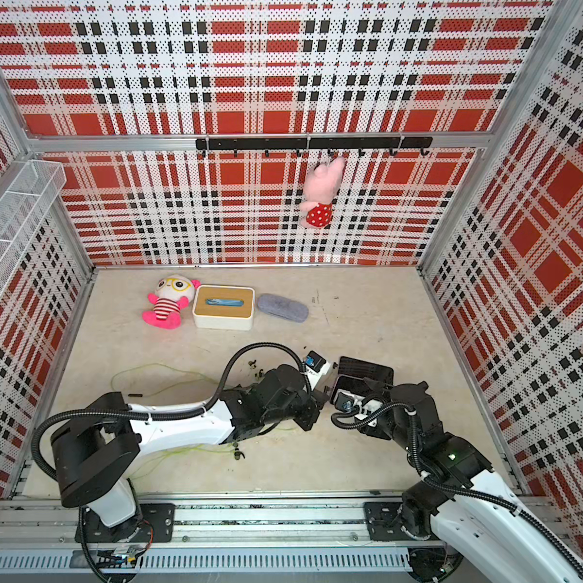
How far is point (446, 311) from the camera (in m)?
1.165
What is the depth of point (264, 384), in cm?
61.6
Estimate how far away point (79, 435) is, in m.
0.459
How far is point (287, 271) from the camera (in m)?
1.282
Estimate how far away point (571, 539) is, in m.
0.728
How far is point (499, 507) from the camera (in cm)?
49.9
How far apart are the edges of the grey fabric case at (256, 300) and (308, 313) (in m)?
0.163
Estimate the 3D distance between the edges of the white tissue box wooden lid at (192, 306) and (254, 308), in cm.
18.4
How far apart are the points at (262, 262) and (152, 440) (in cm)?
90.3
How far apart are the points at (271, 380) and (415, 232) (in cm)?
85.7
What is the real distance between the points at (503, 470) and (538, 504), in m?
0.082
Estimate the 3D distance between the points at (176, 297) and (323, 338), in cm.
45.3
